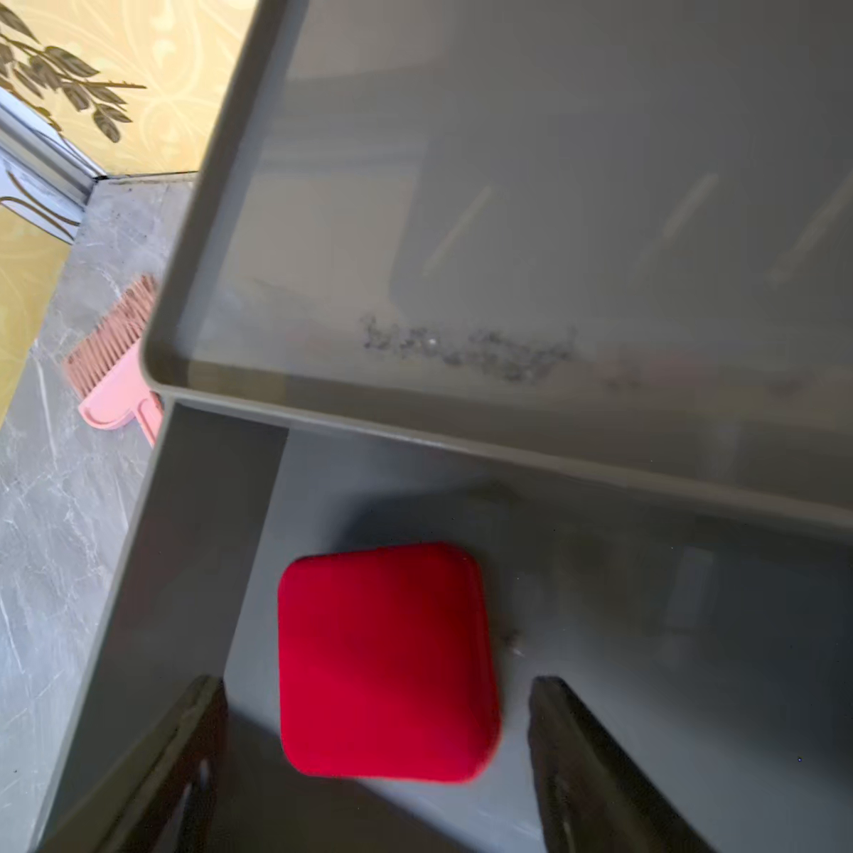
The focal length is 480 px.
Question: Camera view: the pulled-out grey drawer at x=188, y=563 left or right of the gripper?
Answer: Left

Question: Would moving the gripper 3 centimetres in its pointing direction leave it still before the red box at x=384, y=666?
Answer: No

Question: How far laterally do the gripper fingers have to travel to be aligned with the red box at x=384, y=666?
Answer: 0.3 centimetres right

Question: After a 9.5 centimetres push forward along its pointing axis, is the end effector still shy of the pulled-out grey drawer at x=188, y=563?
Answer: No

